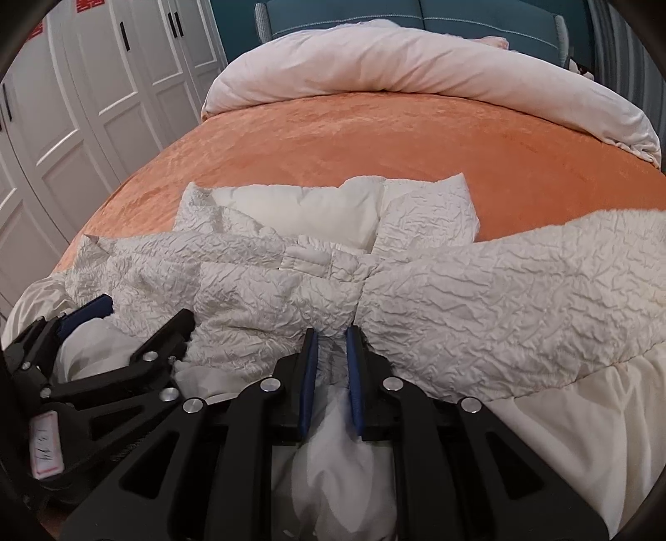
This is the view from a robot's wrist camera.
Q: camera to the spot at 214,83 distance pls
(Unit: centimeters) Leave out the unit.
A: 65.7
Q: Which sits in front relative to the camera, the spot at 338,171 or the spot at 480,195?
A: spot at 480,195
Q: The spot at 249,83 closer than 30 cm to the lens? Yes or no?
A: No.
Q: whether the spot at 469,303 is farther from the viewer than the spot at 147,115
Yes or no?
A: No.
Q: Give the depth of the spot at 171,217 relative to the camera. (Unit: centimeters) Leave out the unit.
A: 28.5
